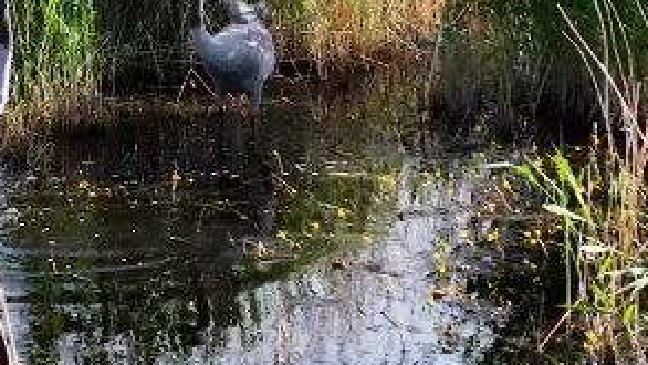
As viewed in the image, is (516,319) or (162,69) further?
(162,69)

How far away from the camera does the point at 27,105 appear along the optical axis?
7.16m

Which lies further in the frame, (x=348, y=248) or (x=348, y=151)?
(x=348, y=151)

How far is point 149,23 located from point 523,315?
358 centimetres

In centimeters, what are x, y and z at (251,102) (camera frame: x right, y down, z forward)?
(-36, -40, 764)

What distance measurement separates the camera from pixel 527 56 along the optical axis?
7.48 m

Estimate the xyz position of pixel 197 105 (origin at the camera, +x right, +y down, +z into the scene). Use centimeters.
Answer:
(-65, -40, 794)

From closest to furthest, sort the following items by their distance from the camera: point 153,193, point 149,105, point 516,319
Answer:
point 516,319 < point 153,193 < point 149,105

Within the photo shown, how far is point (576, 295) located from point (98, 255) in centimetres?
174

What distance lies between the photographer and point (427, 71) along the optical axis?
827 cm

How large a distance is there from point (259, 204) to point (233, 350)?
1.53 meters

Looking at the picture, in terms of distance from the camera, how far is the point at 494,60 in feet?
25.1

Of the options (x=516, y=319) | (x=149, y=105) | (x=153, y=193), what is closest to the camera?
(x=516, y=319)

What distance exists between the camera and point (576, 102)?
24.4ft

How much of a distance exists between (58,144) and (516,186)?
213 cm

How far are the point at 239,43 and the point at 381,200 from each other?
1.28 meters

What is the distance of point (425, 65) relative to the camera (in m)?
8.44

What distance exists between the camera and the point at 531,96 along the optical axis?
24.6ft

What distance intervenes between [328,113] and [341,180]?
3.65 ft

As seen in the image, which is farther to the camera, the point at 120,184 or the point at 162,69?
the point at 162,69

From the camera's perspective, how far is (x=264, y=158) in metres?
7.10

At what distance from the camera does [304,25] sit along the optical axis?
8423 millimetres

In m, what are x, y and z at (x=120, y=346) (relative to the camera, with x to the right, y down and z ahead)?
(-0.66, 0.53, 4.98)
